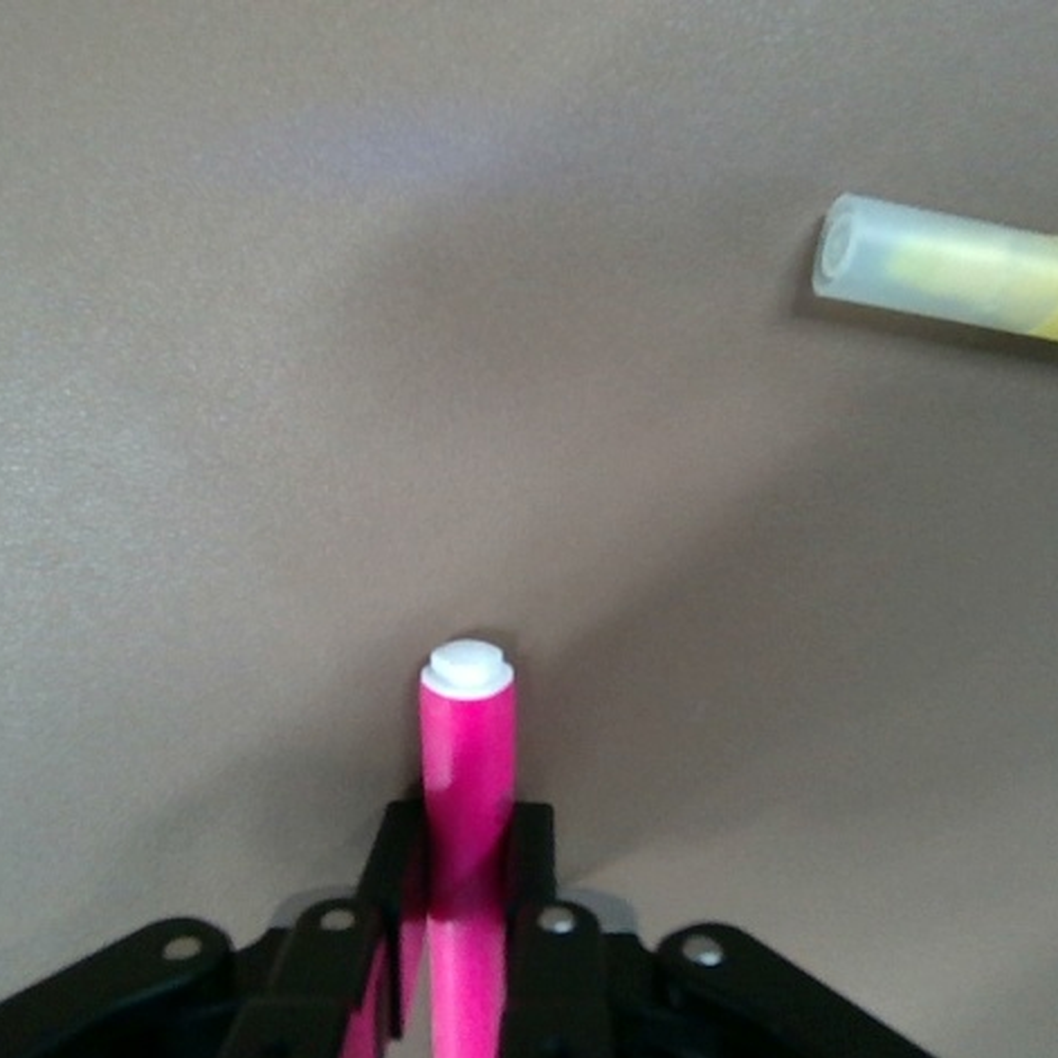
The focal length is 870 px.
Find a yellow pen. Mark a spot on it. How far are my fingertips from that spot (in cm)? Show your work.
Where the fingertips would meet: at (473, 859), depth ~ 16.4 cm
Yellow pen: at (892, 257), depth ~ 13.3 cm
Forward = object depth - fingertip depth = 13.3 - 16.4 = -3.1 cm
Right of the fingertips ~ 6.6 cm
Down from the fingertips ~ -10.4 cm
Total distance = sqrt(forward**2 + right**2 + down**2) = sqrt((-3.1)**2 + 6.6**2 + (-10.4)**2) = 12.7 cm
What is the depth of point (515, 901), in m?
0.13
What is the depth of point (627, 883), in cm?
16.5
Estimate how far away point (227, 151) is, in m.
0.13
